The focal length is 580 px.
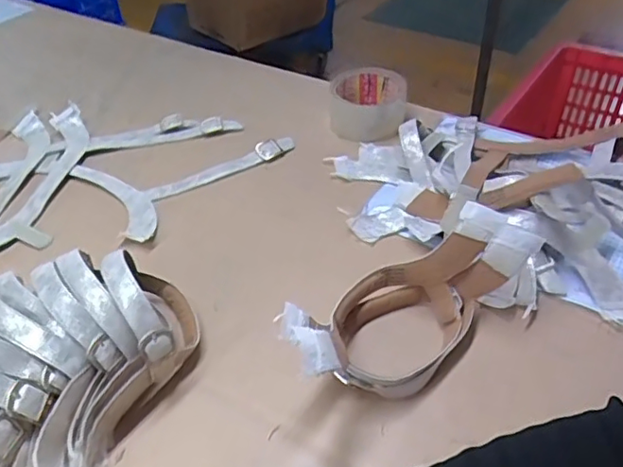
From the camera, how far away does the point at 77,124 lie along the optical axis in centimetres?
71.2

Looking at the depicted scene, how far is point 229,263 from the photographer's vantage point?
555 mm

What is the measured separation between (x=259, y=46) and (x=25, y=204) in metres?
2.07

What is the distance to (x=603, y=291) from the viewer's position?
48.5 centimetres

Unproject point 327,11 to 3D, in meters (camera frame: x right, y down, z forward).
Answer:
(0.068, -0.934, 2.463)

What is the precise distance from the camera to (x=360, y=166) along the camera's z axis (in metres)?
0.64

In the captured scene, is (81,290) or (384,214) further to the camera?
(384,214)

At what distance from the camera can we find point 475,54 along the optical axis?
2.74m

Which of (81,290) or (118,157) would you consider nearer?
(81,290)

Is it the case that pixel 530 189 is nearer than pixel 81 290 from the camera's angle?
No

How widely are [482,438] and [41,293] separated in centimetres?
32.7

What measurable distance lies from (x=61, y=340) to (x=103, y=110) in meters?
0.46

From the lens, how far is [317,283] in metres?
0.53

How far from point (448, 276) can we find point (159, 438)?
0.25 m

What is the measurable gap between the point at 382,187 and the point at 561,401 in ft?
0.89

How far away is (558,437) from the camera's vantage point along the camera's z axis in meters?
0.35

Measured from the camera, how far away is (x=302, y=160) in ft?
2.16

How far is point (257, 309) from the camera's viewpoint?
509 millimetres

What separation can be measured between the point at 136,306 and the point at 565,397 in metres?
0.32

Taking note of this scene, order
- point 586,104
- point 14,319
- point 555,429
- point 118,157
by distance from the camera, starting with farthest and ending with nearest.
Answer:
point 586,104 > point 118,157 > point 14,319 > point 555,429

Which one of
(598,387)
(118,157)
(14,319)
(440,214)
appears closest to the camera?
(14,319)

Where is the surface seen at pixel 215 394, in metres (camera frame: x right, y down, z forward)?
(-0.073, 0.121, 0.441)

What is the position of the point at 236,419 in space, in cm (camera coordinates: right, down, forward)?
(-5.4, 13.5, 42.4)
